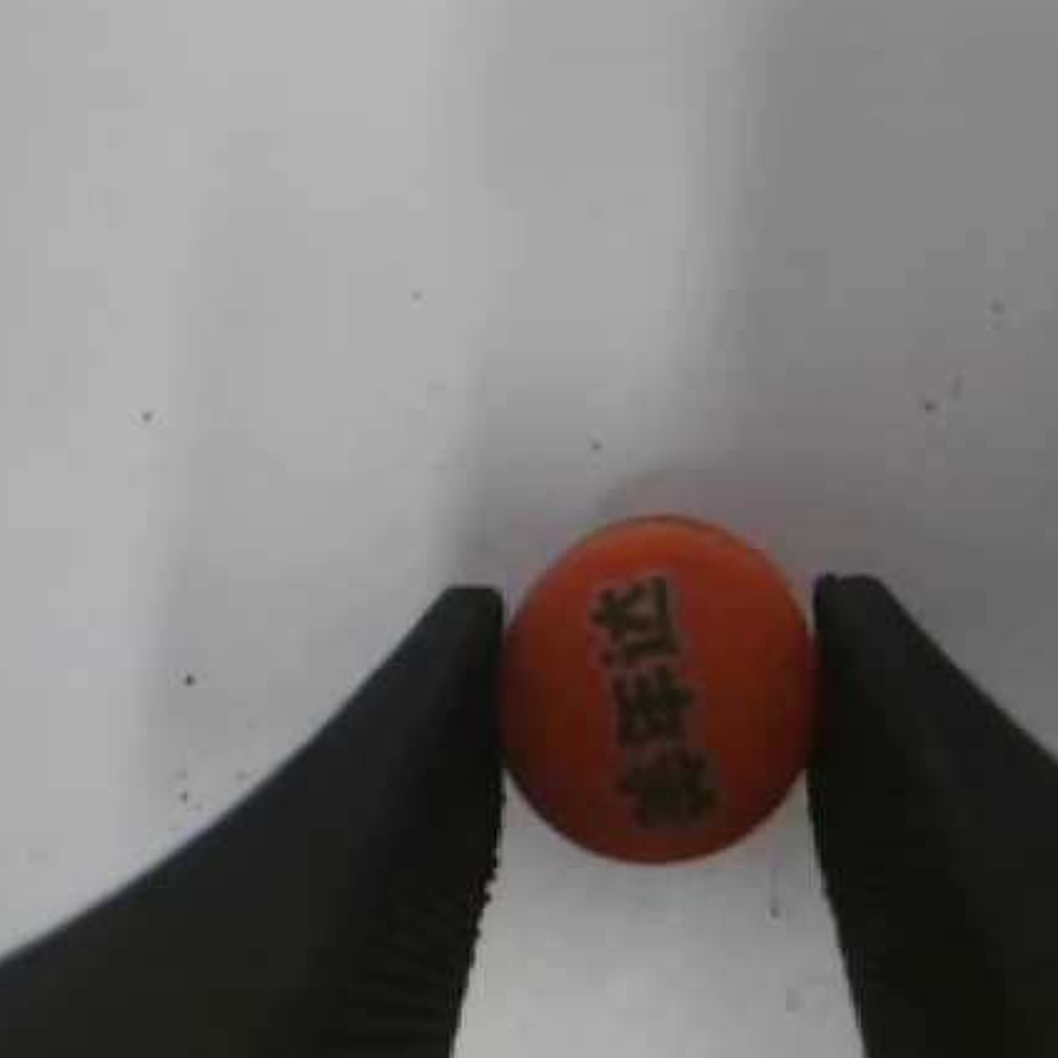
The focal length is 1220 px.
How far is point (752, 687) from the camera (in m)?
0.103
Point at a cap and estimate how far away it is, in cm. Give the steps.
Position in the image: (660, 722)
Endpoints: (658, 515), (658, 862)
Apparent size = 862 - 515 = 347 px
Actual size: about 2.9 cm
Distance = focal length * actual size / apparent size = 1220 * 2.9 / 347 = 10.2 cm
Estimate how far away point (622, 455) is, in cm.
12.5
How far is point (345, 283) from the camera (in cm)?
12.7
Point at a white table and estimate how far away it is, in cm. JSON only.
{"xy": [667, 170], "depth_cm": 12.4}
